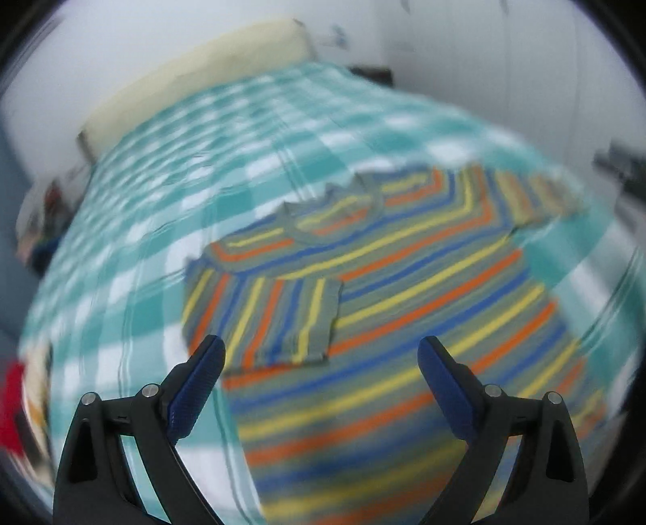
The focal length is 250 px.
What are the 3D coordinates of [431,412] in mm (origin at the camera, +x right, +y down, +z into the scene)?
(95, 123, 170)

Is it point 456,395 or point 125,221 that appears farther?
point 125,221

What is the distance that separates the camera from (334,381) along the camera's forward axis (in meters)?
0.209

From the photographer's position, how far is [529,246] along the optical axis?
0.239 meters

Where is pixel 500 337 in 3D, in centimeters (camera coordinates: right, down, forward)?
(17.8, 6.8, 19.0)

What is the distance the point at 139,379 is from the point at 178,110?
1.409 metres

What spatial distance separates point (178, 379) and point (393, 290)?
224 millimetres

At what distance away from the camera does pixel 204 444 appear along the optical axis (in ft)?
0.614

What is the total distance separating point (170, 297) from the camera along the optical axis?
31.8cm

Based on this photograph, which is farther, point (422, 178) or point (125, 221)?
point (125, 221)

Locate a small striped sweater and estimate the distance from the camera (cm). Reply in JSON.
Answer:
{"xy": [403, 290], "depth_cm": 25.1}

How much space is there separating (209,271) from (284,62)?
1491mm

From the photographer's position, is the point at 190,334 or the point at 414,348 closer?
the point at 414,348

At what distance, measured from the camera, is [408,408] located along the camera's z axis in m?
0.178

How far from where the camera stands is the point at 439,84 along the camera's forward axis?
113.7 cm

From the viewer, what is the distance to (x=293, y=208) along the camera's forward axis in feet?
1.217

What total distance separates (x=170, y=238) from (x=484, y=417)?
0.498 m

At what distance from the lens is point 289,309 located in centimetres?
26.6
